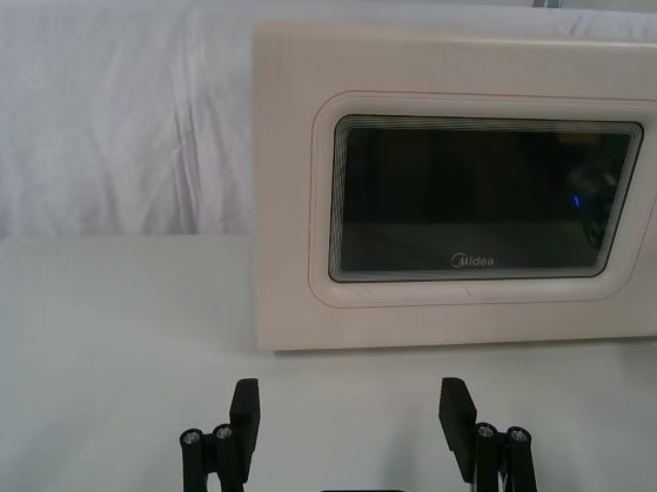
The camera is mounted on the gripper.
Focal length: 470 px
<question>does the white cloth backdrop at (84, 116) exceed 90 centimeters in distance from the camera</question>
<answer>No</answer>
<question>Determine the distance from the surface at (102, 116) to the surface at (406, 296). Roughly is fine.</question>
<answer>49 centimeters</answer>
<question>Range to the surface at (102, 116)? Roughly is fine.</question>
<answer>62 centimeters</answer>
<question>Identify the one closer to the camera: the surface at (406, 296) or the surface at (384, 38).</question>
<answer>The surface at (384, 38)</answer>
